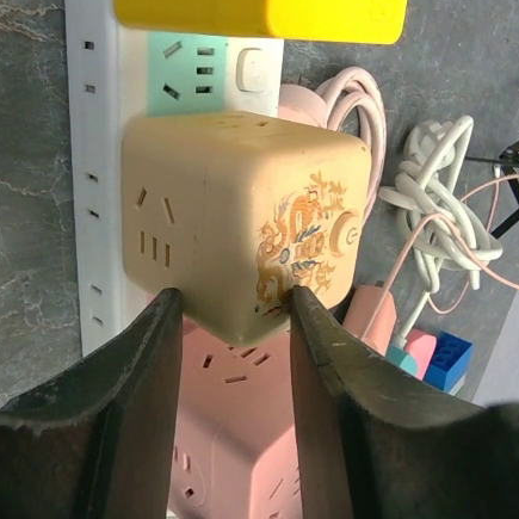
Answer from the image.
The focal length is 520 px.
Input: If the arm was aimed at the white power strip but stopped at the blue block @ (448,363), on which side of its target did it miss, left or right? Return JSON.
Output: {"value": "right"}
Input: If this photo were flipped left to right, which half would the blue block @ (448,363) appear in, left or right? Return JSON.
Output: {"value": "left"}
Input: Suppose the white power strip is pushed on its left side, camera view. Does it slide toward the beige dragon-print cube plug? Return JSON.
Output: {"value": "yes"}
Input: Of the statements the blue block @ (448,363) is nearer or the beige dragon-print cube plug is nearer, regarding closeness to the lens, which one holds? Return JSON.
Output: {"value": "the beige dragon-print cube plug is nearer"}
